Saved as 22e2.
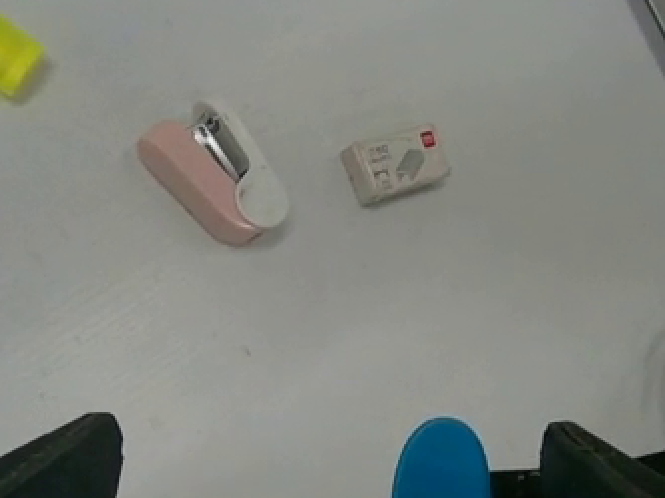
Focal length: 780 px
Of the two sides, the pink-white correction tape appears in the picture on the left.
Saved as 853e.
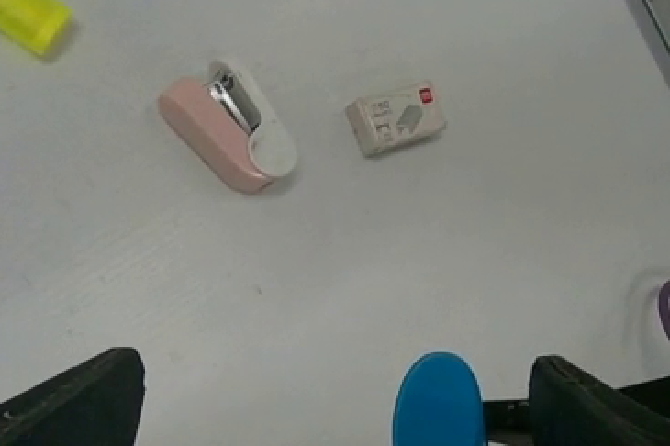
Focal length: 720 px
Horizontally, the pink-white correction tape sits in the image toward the left.
